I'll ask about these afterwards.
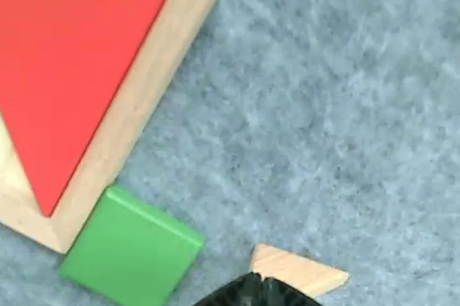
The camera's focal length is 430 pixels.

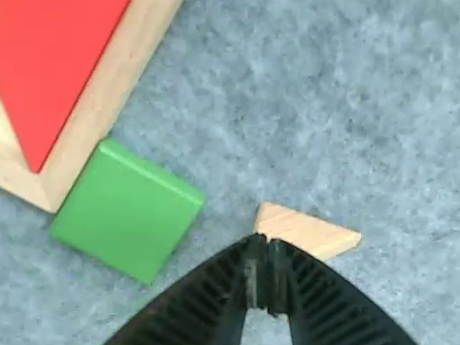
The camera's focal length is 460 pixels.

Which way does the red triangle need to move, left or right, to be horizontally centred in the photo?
Right.
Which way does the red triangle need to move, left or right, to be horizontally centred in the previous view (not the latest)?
Right.
